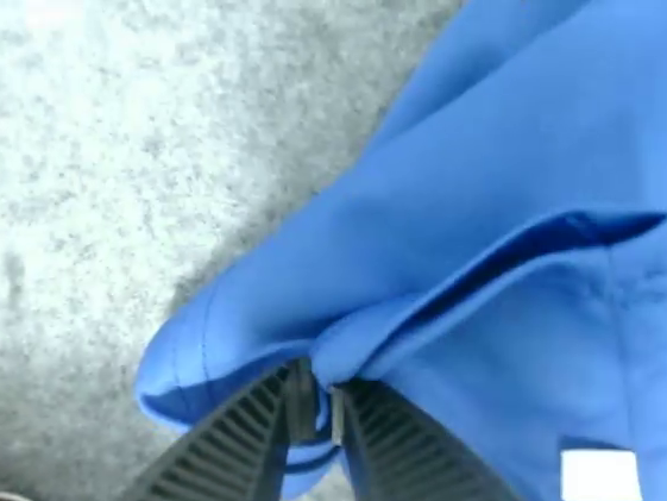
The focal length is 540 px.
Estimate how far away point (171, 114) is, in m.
0.126
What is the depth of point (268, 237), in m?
0.132
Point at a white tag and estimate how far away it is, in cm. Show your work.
Position in the image: (599, 476)
Endpoints: (560, 477), (637, 477)
Size in pixels = 637 - 560 = 77 px
True size ≈ 2.0 cm
Distance = focal length × true size / size in pixels = 540 × 2.0 / 77 = 14.0 cm
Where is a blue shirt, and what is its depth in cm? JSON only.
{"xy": [504, 239], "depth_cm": 12.4}
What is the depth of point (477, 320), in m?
0.133
